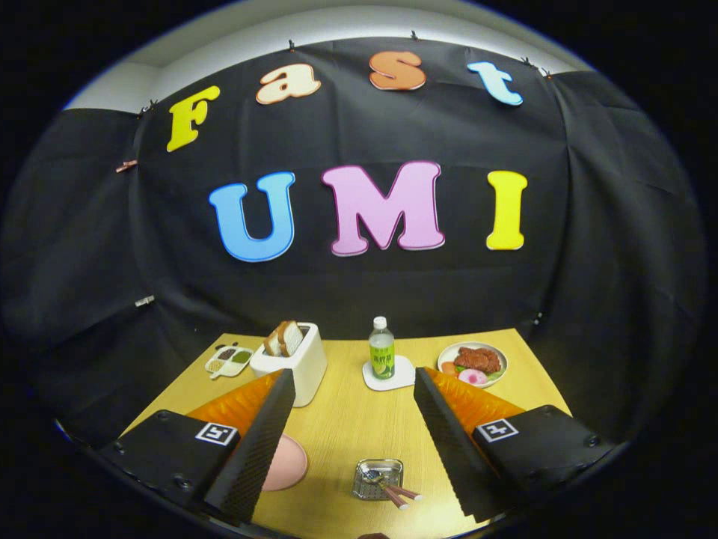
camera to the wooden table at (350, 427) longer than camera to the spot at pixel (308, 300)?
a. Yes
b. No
b.
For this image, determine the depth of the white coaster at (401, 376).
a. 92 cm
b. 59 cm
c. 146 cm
b.
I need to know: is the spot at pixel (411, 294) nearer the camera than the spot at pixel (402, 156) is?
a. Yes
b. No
b.
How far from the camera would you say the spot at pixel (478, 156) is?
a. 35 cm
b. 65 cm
b.
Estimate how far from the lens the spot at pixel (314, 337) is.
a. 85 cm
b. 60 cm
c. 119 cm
b.
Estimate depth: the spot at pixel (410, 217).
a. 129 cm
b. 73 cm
b.
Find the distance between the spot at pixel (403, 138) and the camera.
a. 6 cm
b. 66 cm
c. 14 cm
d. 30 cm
b.
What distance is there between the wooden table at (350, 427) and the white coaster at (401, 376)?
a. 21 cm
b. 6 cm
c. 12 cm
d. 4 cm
a.
